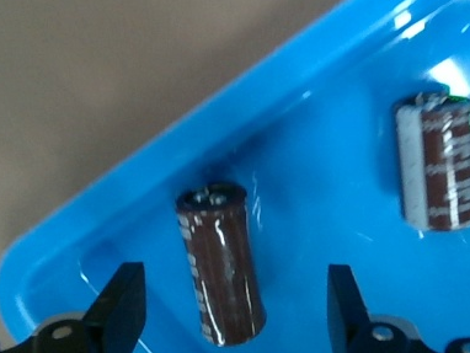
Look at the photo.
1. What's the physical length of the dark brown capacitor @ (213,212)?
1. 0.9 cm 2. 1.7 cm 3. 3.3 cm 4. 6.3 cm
4
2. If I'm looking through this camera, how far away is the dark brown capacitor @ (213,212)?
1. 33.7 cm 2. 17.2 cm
2
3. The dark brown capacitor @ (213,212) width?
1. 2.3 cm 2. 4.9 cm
1
